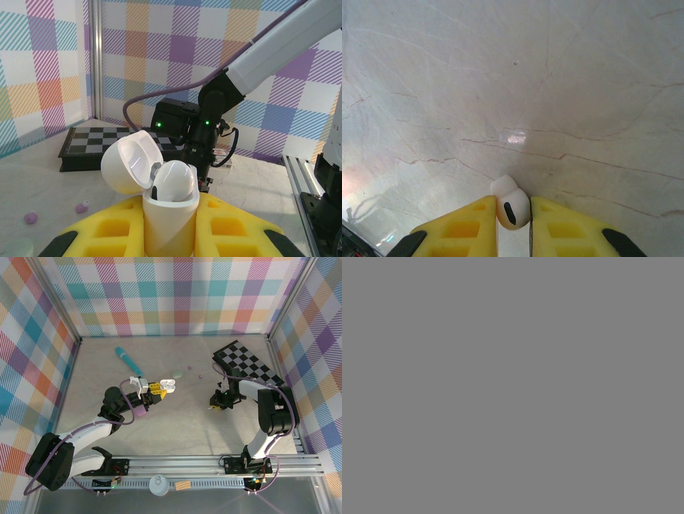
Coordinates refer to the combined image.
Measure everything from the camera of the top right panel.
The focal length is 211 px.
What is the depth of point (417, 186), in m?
0.154
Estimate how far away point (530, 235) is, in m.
0.102
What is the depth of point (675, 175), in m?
0.058
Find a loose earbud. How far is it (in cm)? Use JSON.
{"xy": [513, 206], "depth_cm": 8.4}
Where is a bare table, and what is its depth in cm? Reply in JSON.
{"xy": [556, 80], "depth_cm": 6.4}
